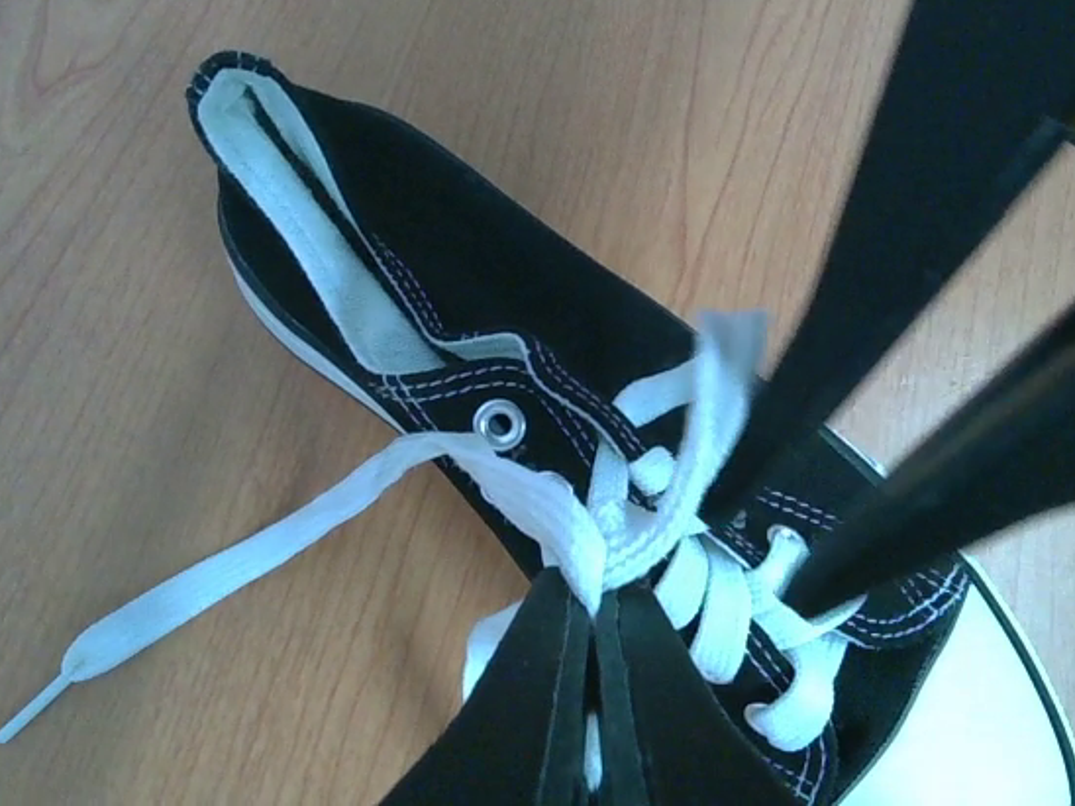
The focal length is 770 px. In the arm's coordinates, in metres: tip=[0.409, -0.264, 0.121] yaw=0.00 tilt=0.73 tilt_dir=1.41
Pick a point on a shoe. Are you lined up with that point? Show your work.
Shoe: pixel (558, 393)
Spot straight below the gripper: (592, 615)
Error right in the image ≈ 0.000 m
Error up in the image ≈ 0.038 m
Image right, in the arm's axes = (cos(yaw), sin(yaw)) = (cos(0.00), sin(0.00)) = (1.000, 0.000)
Image up, in the arm's axes = (-sin(yaw), cos(yaw)) = (0.000, 1.000)
Move = error right × image right + error up × image up = 0.000 × (1.000, 0.000) + 0.038 × (0.000, 1.000) = (0.000, 0.038) m
Goal = tip + move = (0.409, -0.264) + (0.000, 0.038) = (0.409, -0.226) m
Length of the move = √(0.000² + 0.038²) = 0.038 m
Lined up (within 0.02 m)? 0.038 ≥ 0.02, so no
